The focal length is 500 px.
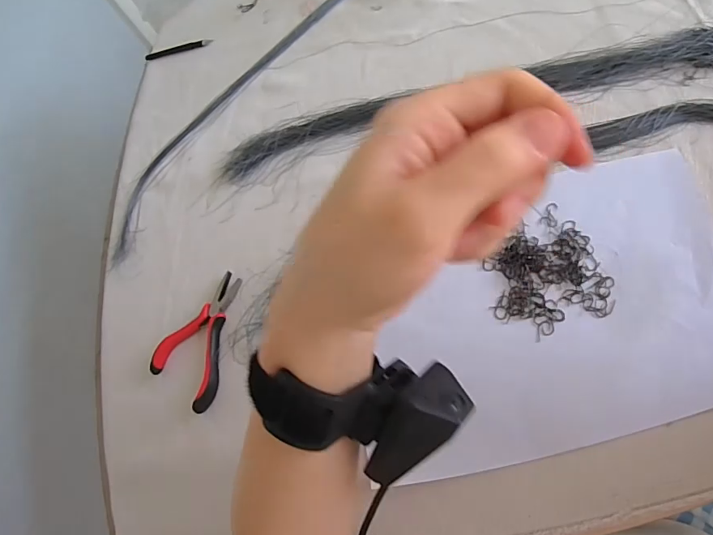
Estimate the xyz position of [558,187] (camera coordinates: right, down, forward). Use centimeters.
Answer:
(15.5, -6.4, 35.9)

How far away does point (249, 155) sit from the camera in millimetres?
461

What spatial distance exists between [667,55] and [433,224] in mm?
378

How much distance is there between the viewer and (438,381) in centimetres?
21.1

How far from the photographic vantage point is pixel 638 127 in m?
0.354

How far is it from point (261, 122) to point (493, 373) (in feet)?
1.106

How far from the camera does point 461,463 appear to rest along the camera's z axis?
12.29 inches

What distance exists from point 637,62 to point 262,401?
41.3cm

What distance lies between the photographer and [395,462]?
0.755 ft

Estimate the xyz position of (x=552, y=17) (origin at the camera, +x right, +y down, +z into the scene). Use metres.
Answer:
(0.179, -0.255, 0.423)

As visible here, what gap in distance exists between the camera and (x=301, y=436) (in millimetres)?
207

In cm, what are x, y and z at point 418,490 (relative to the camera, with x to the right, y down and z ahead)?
(3.7, 15.6, 32.2)

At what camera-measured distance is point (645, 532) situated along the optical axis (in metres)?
0.355

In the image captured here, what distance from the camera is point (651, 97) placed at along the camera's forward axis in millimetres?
358

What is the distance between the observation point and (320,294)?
17.4 cm
